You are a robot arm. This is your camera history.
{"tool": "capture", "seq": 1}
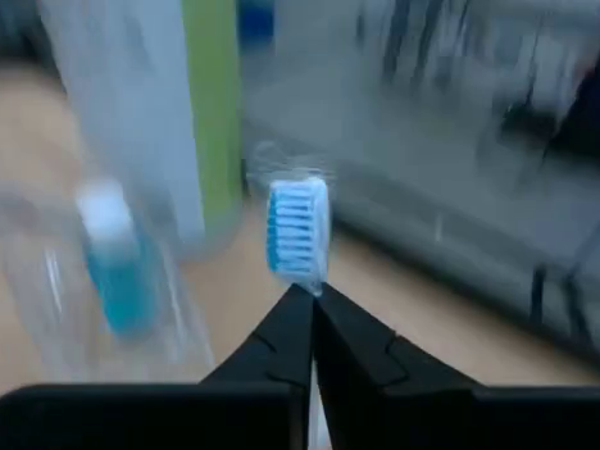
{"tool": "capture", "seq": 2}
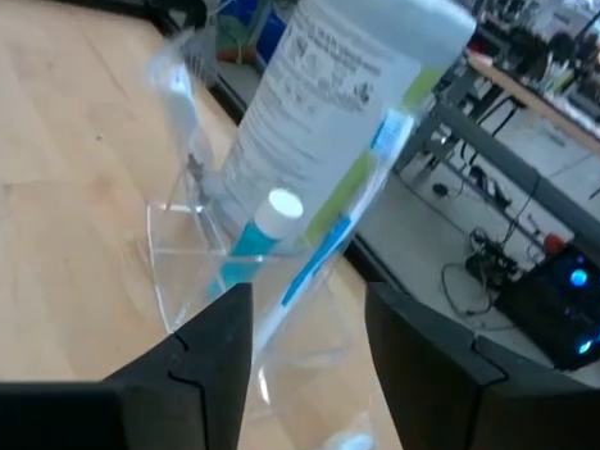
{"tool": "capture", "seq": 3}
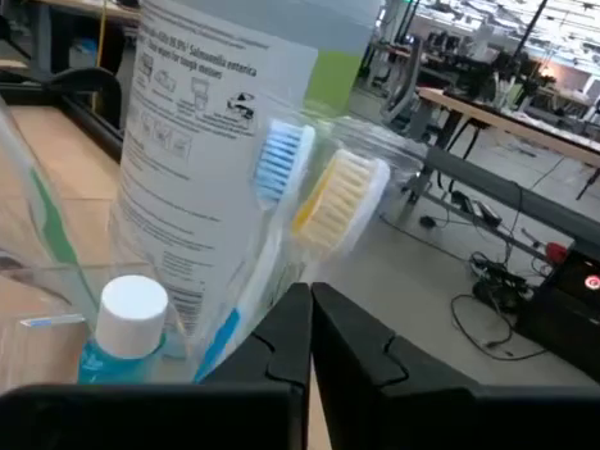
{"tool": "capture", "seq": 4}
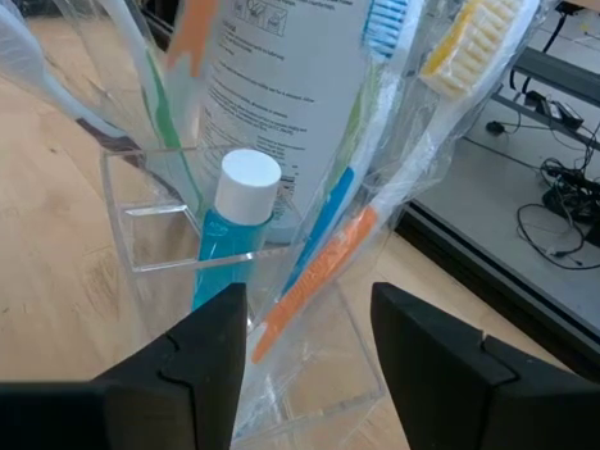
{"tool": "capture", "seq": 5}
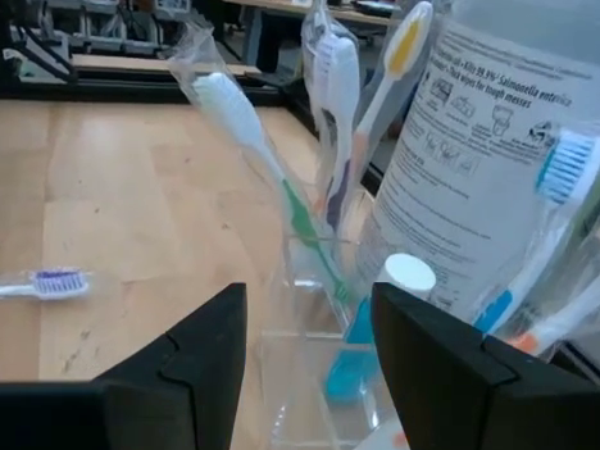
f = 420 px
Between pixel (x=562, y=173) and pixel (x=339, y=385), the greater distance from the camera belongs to pixel (x=339, y=385).
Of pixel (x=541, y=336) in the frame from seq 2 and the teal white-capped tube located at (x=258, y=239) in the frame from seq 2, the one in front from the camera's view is the teal white-capped tube located at (x=258, y=239) in the frame from seq 2.
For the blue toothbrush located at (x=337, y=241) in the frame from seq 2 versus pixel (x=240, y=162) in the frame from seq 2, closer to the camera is the blue toothbrush located at (x=337, y=241) in the frame from seq 2.
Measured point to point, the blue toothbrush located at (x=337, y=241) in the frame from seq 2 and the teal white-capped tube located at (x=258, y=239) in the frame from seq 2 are 45 mm apart.
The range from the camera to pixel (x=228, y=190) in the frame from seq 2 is 323 mm.
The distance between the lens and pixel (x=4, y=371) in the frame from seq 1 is 230 mm.
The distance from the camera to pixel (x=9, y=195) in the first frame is 348 mm.
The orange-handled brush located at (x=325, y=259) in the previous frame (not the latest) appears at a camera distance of 135 mm.
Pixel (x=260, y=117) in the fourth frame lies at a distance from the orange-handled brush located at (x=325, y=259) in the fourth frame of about 99 mm.
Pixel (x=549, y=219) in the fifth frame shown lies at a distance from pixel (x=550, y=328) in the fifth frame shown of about 41 mm.
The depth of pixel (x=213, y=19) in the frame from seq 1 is 211 mm.
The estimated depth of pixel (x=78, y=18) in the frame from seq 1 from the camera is 193 mm.
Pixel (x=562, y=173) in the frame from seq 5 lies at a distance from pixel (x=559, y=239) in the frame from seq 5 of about 24 mm.
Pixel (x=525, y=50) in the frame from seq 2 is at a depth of 2454 mm.
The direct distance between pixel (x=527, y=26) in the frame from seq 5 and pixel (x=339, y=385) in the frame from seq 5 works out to 184 mm.
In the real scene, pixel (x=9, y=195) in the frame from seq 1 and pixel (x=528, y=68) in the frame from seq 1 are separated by 2447 mm, point to point.
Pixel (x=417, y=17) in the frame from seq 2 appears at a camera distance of 228 mm.
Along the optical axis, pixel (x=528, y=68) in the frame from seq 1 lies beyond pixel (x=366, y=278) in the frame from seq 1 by 1878 mm.
